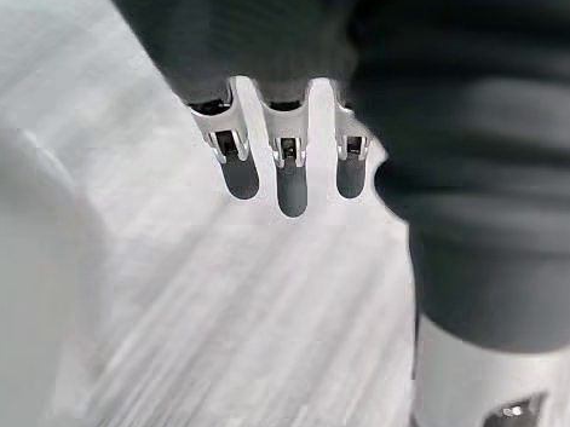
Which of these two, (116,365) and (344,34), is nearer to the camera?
(344,34)

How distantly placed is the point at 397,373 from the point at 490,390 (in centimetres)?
68.4

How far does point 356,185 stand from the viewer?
170 millimetres

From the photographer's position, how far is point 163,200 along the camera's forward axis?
1.798 ft

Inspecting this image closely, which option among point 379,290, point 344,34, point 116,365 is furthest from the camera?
point 379,290

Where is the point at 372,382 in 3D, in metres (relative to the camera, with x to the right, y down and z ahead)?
(0.159, 0.309, 0.626)

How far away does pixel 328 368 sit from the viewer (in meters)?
0.596

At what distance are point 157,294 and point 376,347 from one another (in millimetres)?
396

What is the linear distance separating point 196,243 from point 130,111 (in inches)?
8.09

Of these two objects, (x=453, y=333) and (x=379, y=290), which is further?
(x=379, y=290)

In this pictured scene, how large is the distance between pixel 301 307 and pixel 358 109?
1.862 ft

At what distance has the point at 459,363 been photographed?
5.7cm

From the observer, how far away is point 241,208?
594 millimetres

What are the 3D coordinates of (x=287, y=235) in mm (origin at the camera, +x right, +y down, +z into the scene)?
(5, 37, 617)

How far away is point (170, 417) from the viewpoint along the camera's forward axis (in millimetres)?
485

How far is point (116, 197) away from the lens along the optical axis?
52.4 cm

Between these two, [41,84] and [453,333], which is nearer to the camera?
[453,333]

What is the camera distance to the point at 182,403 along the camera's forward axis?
19.46 inches

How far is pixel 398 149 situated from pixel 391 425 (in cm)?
72.0

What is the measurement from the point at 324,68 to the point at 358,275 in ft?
2.059

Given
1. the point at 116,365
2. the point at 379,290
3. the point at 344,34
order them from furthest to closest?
the point at 379,290
the point at 116,365
the point at 344,34

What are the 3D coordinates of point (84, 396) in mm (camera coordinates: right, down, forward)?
(-248, 227, 454)

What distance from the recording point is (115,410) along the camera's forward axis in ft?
1.517
